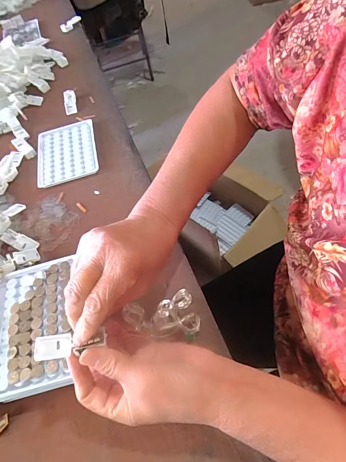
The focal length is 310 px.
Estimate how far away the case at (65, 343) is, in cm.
25.4
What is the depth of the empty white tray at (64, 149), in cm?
49.3
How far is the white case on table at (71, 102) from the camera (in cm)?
56.6
